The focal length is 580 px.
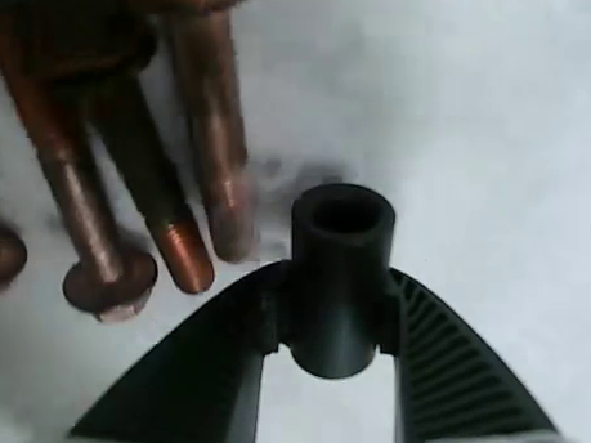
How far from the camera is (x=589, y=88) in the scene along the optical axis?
0.335 ft

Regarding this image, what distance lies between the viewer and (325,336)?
123 mm

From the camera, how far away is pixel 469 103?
0.108 metres

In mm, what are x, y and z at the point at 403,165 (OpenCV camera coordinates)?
(23, -12, 121)

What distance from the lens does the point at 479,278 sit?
0.143 metres

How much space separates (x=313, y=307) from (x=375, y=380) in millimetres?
76

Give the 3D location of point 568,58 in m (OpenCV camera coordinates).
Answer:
(0.049, -0.029, 0.099)

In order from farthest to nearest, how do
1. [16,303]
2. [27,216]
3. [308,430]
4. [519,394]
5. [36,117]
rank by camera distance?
[308,430] > [16,303] > [27,216] > [36,117] > [519,394]

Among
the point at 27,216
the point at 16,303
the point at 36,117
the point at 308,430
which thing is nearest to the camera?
the point at 36,117

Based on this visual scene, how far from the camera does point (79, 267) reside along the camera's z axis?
14.3cm

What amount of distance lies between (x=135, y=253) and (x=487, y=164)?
0.084 meters

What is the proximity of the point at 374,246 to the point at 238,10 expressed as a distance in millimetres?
49

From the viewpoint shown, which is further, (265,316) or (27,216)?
(27,216)

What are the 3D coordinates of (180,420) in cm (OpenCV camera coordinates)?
(-1.7, 2.9, 9.0)

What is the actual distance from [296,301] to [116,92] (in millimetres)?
54

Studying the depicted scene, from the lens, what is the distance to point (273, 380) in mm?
191

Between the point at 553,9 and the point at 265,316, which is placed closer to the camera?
the point at 553,9

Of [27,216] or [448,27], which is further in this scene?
[27,216]

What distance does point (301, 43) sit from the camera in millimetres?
104

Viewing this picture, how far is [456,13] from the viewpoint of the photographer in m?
0.096

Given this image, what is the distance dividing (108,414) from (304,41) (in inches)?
2.70

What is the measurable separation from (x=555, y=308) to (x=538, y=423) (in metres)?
0.071

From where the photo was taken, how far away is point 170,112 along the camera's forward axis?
0.115 m
